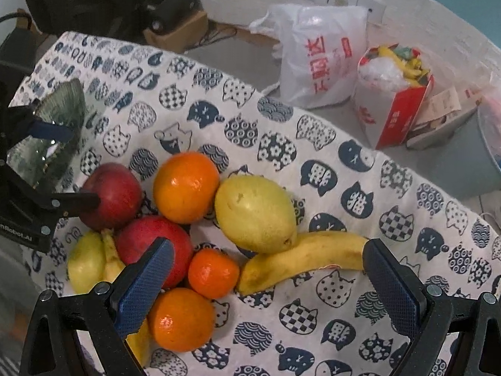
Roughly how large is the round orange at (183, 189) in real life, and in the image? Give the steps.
Real size: about 6.7 cm
Edge pixels: (173, 222), (196, 151)
Size in the image = sqrt((196 - 173)^2 + (222 - 151)^2) = 75 px
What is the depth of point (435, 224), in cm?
20.3
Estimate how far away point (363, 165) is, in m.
0.224
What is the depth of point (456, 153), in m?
0.482
